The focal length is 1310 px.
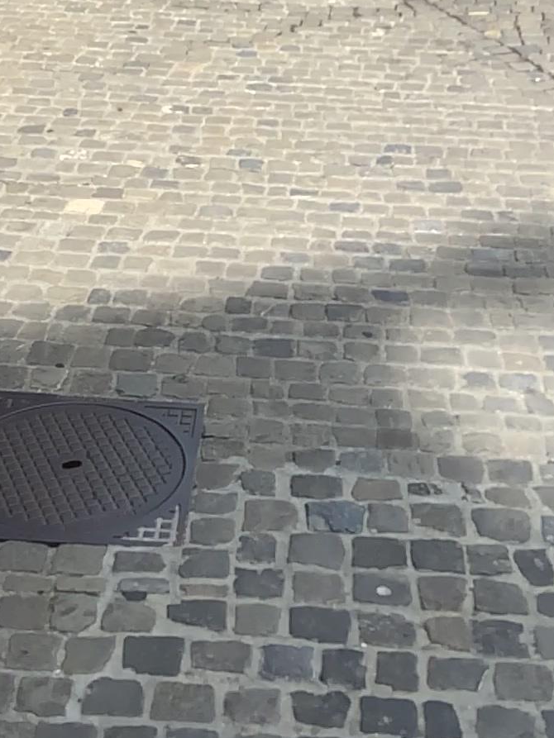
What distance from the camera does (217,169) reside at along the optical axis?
4086 mm

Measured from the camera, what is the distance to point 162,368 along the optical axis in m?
3.04

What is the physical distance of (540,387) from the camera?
302 centimetres

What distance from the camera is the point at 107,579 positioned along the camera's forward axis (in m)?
2.39

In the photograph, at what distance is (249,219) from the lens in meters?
3.78

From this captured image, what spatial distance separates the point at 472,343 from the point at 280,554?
3.13 feet

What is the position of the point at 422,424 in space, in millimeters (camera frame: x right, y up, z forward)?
(317, -119, 2876)

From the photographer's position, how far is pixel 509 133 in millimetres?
4460

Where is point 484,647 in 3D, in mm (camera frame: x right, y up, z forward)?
(352, -470, 2267)

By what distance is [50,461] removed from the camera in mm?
2696

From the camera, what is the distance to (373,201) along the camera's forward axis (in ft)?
12.9

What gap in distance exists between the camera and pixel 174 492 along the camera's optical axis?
8.62 feet

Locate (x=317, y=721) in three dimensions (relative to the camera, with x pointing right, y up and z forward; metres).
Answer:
(0.06, -0.55, 2.10)
